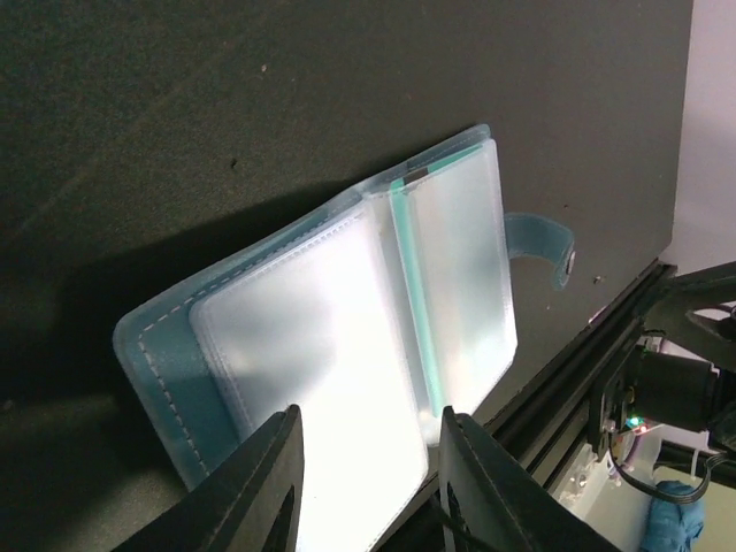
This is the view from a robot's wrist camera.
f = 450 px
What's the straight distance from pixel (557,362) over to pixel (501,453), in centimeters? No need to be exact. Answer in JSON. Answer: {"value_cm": 25}
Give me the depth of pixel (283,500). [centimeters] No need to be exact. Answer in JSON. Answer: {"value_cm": 8}
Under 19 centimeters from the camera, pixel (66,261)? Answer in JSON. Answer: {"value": true}
